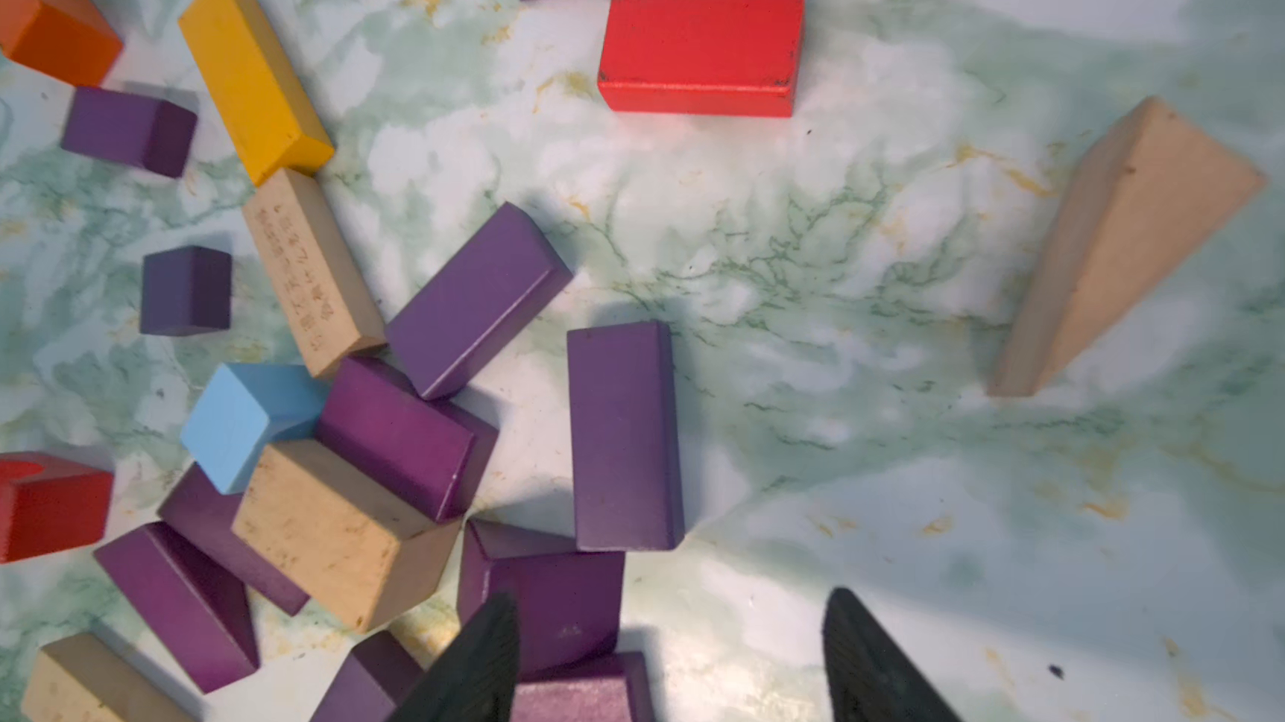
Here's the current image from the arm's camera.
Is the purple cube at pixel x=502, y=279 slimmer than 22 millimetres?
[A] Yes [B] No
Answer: B
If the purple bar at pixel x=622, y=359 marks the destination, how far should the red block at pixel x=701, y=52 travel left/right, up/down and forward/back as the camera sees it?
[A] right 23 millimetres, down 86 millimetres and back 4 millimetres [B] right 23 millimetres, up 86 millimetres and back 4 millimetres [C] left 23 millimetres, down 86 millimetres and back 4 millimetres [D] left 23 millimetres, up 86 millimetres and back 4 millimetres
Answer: C
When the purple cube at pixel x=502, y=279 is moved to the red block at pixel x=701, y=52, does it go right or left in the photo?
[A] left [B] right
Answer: B
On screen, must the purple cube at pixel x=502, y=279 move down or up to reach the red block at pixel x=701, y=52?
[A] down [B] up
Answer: B
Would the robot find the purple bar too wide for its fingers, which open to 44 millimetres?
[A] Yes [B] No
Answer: B
